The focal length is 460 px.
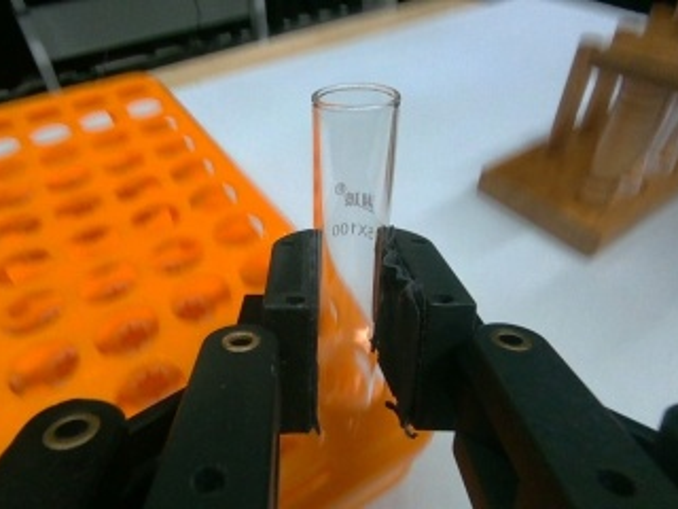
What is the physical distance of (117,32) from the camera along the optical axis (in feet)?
4.794

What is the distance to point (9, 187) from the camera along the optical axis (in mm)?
175

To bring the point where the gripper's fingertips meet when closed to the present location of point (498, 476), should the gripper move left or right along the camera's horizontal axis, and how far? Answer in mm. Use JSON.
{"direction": "right", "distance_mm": 22}

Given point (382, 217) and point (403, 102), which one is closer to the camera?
point (382, 217)

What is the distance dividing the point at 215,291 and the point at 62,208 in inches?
3.08

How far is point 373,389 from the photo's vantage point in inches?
3.62

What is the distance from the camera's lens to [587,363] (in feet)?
0.587

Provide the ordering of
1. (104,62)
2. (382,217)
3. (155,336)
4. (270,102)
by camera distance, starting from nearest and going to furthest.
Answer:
(382,217) → (155,336) → (270,102) → (104,62)

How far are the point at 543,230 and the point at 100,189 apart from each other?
0.203 m

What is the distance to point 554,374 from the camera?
6.7 centimetres

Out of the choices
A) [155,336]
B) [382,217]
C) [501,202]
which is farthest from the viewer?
[501,202]

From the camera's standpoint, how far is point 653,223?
238 mm

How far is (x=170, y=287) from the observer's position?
139 millimetres

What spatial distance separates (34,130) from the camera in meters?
0.209

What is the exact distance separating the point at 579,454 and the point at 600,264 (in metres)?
0.190

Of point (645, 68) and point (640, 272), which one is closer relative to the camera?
point (645, 68)

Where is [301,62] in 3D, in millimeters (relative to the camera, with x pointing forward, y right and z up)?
(386, -32, 162)

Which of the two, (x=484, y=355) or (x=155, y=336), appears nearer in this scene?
(x=484, y=355)

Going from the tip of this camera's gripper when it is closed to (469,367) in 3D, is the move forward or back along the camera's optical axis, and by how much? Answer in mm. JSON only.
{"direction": "back", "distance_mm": 39}

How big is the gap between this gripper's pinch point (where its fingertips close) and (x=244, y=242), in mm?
55

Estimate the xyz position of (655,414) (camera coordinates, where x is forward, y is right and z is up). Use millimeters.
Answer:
(165, 108, -55)

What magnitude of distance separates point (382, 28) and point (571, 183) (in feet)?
1.135

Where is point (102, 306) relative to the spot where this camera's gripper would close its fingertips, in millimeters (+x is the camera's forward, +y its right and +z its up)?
(20, -72, -8)

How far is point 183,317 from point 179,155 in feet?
0.296

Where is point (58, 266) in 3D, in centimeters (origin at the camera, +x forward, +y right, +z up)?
(14.4, -9.2, -0.4)

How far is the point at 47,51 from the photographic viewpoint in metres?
1.363

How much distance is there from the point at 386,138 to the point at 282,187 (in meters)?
0.196
